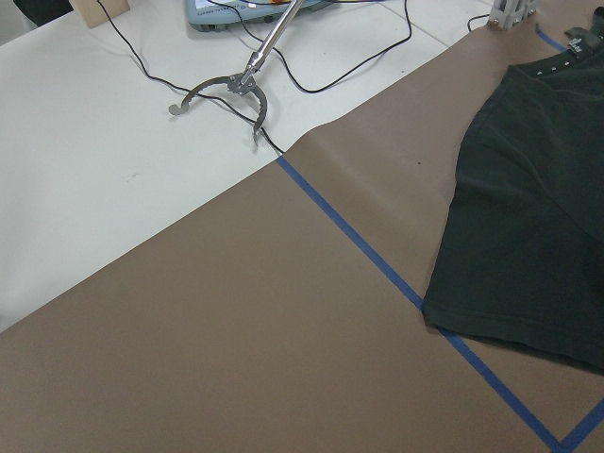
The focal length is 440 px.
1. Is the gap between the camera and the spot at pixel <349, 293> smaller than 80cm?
yes
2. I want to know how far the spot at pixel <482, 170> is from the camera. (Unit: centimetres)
49.2cm
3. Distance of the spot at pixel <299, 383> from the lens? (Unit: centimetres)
39.8cm
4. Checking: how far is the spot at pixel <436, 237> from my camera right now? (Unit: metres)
0.461m
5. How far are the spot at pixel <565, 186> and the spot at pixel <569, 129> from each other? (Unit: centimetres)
8.5cm
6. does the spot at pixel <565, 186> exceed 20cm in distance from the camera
yes
